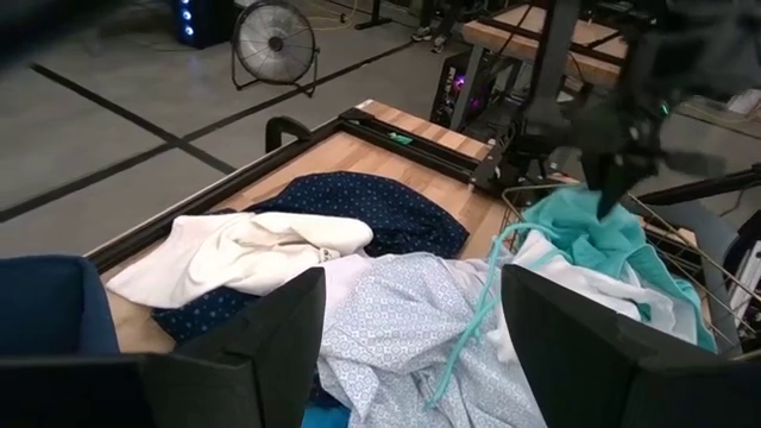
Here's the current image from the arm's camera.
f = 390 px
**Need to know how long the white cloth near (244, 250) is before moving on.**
Approximately 0.308 meters

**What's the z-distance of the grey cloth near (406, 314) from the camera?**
Approximately 0.395 meters

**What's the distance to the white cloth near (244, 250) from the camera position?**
Approximately 0.450 meters

